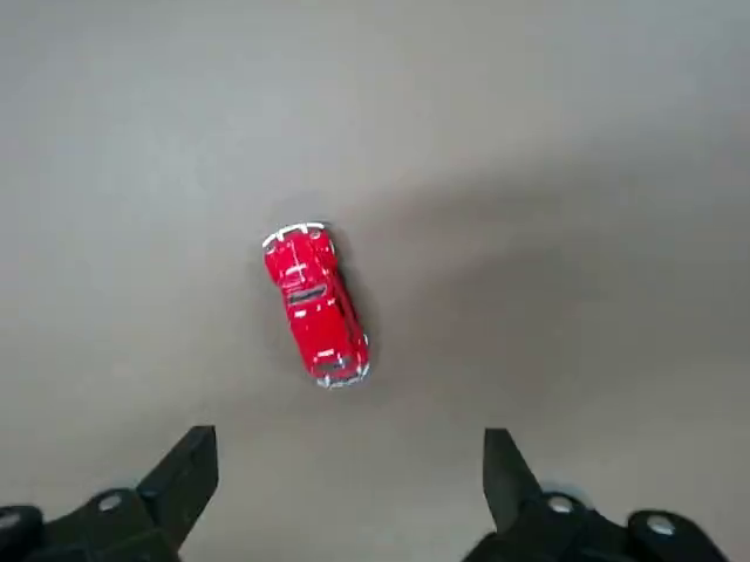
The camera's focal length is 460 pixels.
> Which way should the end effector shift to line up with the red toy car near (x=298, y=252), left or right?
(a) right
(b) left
(b)
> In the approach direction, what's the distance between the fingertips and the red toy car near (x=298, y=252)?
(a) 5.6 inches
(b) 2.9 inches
(a)
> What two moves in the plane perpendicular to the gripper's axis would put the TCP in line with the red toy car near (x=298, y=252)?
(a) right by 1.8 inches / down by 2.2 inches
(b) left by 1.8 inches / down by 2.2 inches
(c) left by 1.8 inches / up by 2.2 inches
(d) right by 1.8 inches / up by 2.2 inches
(c)
